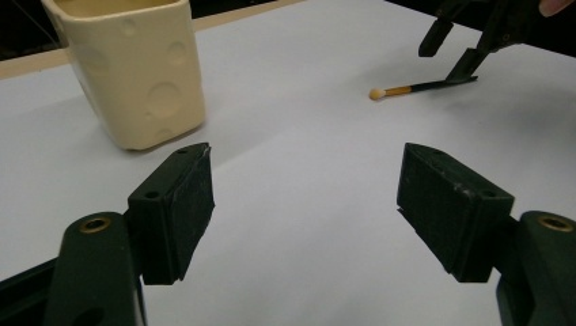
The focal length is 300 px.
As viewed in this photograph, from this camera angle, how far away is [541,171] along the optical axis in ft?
0.85

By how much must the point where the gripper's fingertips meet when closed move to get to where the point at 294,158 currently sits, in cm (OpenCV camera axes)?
(-0.4, -1.2, 14.2)

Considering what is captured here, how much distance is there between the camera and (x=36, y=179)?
223 millimetres

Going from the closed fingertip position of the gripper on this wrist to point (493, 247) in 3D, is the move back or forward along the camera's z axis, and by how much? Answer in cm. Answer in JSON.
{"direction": "back", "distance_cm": 3.8}

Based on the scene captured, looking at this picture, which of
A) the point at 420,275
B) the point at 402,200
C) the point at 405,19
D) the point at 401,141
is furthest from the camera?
the point at 405,19

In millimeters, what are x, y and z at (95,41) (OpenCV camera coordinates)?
(-116, -74, 177)

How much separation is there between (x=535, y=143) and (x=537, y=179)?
0.192ft

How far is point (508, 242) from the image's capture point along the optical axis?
7.1 centimetres

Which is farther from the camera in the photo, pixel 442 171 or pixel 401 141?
pixel 401 141

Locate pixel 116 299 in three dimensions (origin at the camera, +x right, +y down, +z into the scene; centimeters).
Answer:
(-2.9, 2.3, 5.0)

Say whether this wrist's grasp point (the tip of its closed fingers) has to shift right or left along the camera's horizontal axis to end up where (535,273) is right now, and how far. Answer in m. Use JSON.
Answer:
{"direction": "right", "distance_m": 0.040}

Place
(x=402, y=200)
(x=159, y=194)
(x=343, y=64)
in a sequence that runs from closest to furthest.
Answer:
(x=159, y=194)
(x=402, y=200)
(x=343, y=64)

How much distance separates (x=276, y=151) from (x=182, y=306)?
14.1cm

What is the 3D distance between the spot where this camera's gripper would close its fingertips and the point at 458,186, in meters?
0.05

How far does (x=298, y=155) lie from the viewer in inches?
10.16

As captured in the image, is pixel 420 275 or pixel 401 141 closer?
pixel 420 275

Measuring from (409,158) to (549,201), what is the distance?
0.22 meters

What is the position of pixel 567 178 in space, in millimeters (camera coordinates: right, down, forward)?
(244, 14, 256)

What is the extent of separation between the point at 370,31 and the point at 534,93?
239 mm

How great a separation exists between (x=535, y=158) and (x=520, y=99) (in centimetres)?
11.2

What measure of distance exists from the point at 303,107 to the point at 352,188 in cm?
11.4

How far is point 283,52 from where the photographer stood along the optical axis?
0.40 metres

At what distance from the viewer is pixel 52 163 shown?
23.6cm

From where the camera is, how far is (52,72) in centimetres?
33.6

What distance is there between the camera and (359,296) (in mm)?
174

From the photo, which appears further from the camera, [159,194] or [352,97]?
[352,97]

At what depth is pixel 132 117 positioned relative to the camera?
0.719ft
